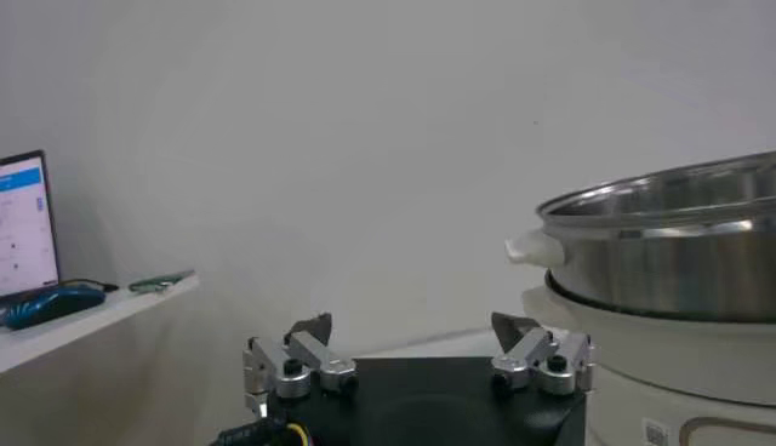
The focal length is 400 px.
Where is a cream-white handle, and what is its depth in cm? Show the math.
Position in the image: (537, 250)
Opposite edges: (506, 248), (563, 248)
Size in pixels = 563 − 506 = 57 px
True size ≈ 5.1 cm
Depth = focal length × true size / size in pixels = 400 × 5.1 / 57 = 35.8 cm
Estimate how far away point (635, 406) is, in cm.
30.2
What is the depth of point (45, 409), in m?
0.819
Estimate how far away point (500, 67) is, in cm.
65.1
